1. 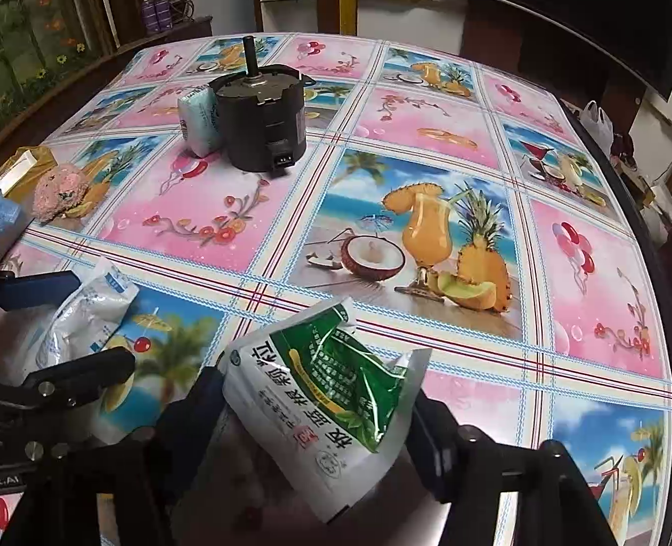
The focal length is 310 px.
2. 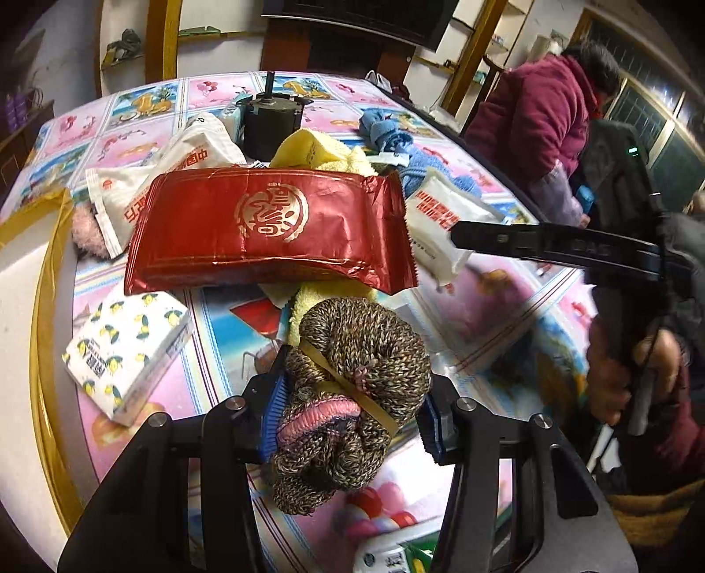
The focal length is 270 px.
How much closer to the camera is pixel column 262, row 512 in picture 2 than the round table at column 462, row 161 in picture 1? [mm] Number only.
131
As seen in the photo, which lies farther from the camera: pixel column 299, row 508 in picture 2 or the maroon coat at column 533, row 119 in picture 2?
maroon coat at column 533, row 119 in picture 2
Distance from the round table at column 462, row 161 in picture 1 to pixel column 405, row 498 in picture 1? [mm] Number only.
225
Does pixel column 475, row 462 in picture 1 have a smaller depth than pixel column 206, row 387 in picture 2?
yes
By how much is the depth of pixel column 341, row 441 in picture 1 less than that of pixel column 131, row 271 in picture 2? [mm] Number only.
32
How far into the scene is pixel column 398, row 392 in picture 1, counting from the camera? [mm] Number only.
92
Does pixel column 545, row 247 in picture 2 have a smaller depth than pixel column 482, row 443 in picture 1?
no
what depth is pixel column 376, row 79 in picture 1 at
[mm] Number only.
319
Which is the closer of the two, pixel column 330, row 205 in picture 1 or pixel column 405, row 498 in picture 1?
pixel column 405, row 498 in picture 1
